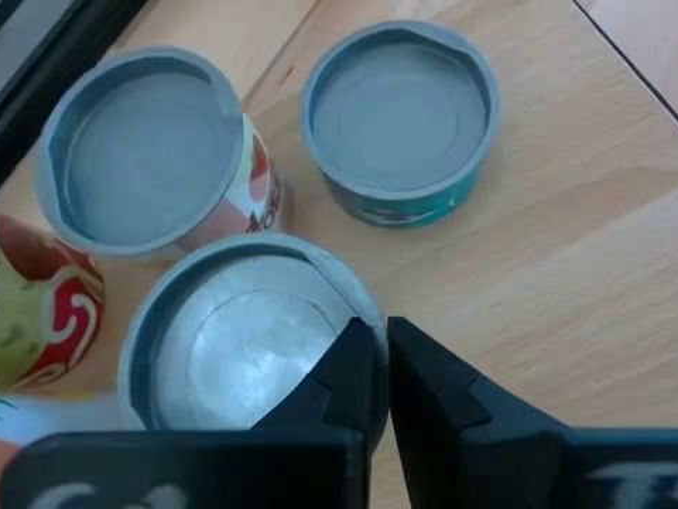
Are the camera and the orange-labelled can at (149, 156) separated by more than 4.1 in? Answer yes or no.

Yes.

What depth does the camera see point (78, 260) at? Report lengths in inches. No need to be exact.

7

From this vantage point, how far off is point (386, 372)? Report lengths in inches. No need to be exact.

4

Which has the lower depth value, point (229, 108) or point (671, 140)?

point (229, 108)

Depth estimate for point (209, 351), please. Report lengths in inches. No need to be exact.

5

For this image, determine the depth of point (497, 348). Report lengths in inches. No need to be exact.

6

